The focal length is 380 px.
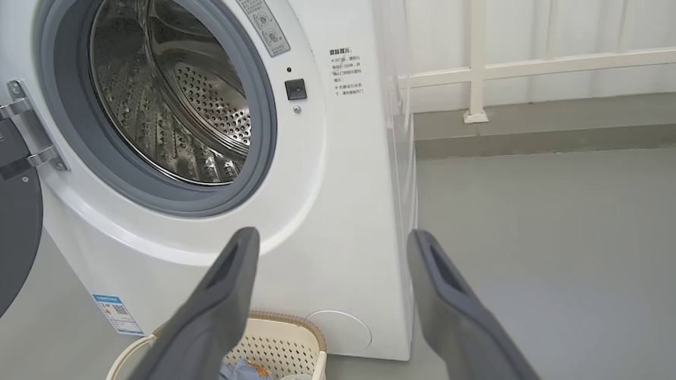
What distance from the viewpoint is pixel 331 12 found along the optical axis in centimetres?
33.7

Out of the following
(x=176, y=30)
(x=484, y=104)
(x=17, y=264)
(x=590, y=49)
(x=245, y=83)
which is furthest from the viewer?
(x=484, y=104)

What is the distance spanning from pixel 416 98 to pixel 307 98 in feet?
2.858

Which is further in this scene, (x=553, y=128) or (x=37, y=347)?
(x=553, y=128)

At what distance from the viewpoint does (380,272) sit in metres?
0.490

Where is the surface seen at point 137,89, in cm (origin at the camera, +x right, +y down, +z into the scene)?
(-40.9, -20.5, 74.1)

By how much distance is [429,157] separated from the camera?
113.7 cm

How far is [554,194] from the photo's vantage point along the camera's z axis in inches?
35.29

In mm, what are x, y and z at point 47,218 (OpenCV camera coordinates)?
(-471, 47, 584)

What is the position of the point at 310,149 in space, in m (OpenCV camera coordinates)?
(-0.031, -0.046, 0.436)

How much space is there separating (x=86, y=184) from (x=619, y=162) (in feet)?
3.827

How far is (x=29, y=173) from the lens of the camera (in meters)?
0.495

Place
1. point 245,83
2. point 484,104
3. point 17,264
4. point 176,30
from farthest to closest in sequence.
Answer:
point 484,104 → point 176,30 → point 17,264 → point 245,83

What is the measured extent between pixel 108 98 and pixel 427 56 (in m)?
0.851

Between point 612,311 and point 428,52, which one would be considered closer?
point 612,311

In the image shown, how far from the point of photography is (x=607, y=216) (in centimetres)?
80.6

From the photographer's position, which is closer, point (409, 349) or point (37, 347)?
point (409, 349)

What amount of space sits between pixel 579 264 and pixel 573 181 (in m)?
0.292

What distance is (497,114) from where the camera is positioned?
1.171 m

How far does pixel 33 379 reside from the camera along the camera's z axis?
690 millimetres

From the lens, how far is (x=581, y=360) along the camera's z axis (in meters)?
0.554

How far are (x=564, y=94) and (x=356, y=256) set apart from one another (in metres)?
1.013

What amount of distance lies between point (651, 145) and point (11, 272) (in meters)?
1.372
